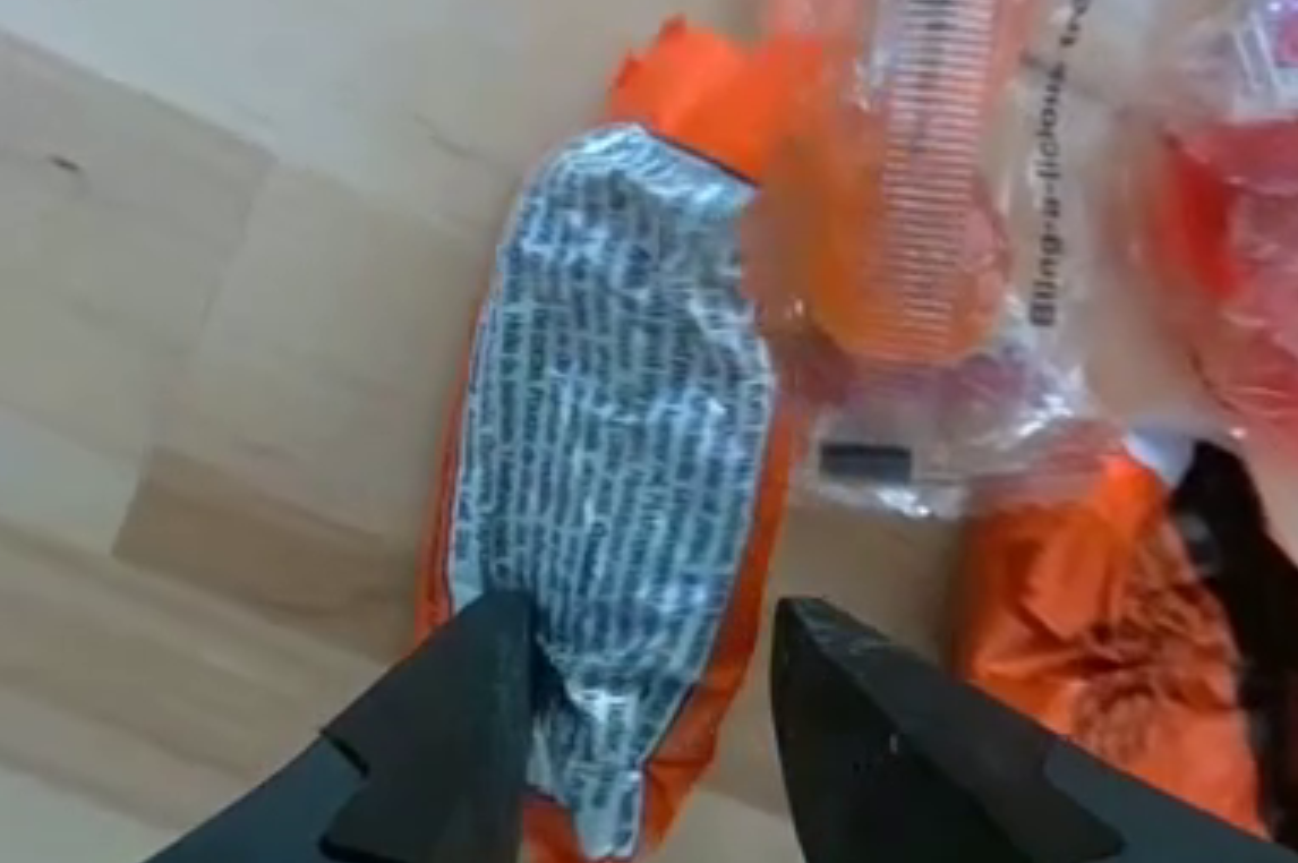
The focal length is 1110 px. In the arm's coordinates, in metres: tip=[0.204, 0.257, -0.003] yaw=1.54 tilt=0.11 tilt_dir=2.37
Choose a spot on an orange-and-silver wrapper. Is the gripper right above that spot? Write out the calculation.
Orange-and-silver wrapper: pixel (606, 494)
Going straight down, the gripper lands at: (679, 656)
Gap right in the image ≈ -0.009 m
Gap up in the image ≈ 0.021 m
Image right, in the arm's axes = (cos(yaw), sin(yaw)) = (cos(1.54), sin(1.54)) = (0.031, 1.000)
Image up, in the arm's axes = (-sin(yaw), cos(yaw)) = (-1.000, 0.031)
Move = gap right * image right + gap up * image up = -0.009 * (0.031, 1.000) + 0.021 * (-1.000, 0.031) = (-0.021, -0.008) m
New position = tip + move = (0.204, 0.257) + (-0.021, -0.008) = (0.183, 0.249) m
Length of the move = sqrt((-0.021)^2 + (-0.008)^2) = 0.022 m
Lined up (within 0.02 m)? 0.022 >= 0.02, so no
